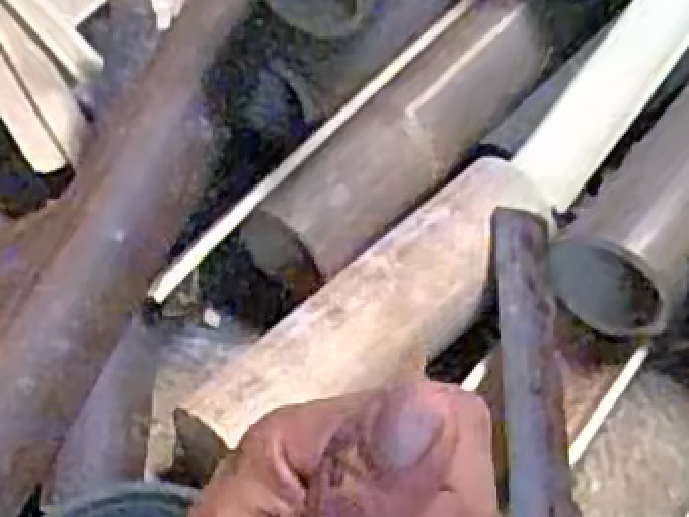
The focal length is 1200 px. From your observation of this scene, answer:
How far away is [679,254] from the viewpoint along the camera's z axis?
677 millimetres

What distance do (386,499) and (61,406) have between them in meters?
0.360

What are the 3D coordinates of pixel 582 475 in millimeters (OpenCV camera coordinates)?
(130, 119, 659)

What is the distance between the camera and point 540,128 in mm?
717

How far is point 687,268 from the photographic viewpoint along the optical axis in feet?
2.227

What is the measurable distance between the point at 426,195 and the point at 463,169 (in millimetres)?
26

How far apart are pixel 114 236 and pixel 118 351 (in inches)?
2.46

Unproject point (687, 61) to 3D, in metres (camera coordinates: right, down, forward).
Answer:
(0.207, -0.118, 0.748)

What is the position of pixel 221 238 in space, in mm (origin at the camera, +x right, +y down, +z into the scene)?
(-69, -11, 669)

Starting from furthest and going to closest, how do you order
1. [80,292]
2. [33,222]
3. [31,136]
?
[31,136]
[33,222]
[80,292]

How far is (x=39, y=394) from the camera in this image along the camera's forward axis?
578 mm

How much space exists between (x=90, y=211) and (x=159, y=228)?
42 mm

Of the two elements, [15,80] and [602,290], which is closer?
[602,290]

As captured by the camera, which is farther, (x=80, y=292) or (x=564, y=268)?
(x=564, y=268)

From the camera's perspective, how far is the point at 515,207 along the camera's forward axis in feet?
2.244

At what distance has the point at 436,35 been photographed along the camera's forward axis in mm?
755

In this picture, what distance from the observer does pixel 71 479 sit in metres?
0.587

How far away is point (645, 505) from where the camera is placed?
0.658 metres

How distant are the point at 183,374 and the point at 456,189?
7.46 inches

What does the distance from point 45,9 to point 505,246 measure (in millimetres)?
333

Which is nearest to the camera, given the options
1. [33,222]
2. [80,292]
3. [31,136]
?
[80,292]

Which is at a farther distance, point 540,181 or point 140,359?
point 540,181

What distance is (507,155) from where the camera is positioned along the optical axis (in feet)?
2.371
